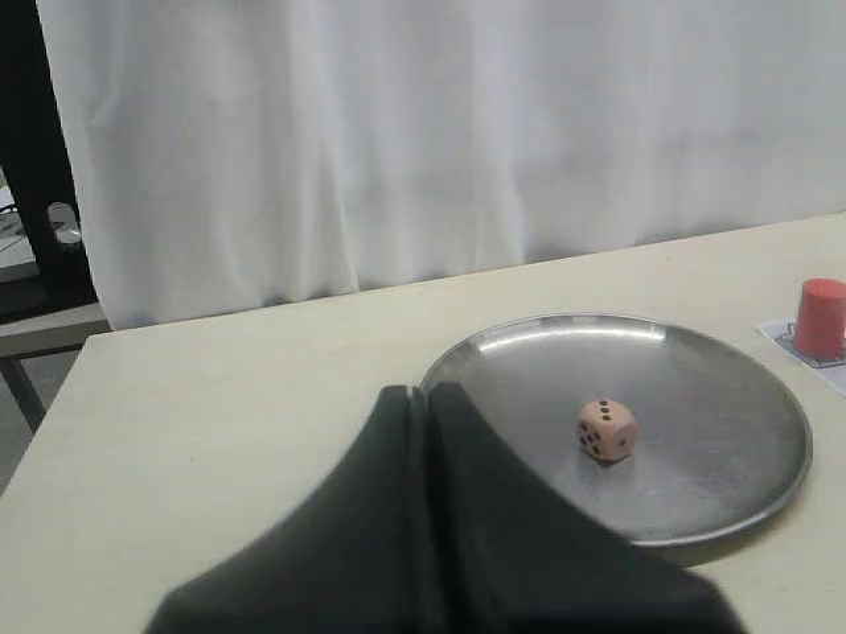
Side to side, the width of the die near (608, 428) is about 0.035 meters.
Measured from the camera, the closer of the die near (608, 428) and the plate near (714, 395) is the die.
